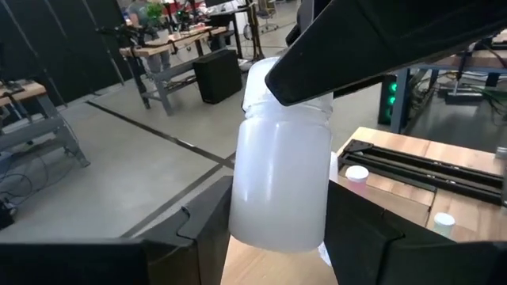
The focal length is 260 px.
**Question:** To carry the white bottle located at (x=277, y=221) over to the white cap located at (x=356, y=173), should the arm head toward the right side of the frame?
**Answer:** yes

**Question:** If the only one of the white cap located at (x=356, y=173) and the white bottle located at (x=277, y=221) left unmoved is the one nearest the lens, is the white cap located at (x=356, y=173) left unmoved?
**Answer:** no

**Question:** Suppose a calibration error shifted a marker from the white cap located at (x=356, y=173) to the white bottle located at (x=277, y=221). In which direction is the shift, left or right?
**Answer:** left

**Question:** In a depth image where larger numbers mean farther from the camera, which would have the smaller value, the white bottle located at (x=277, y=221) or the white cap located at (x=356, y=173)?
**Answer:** the white bottle

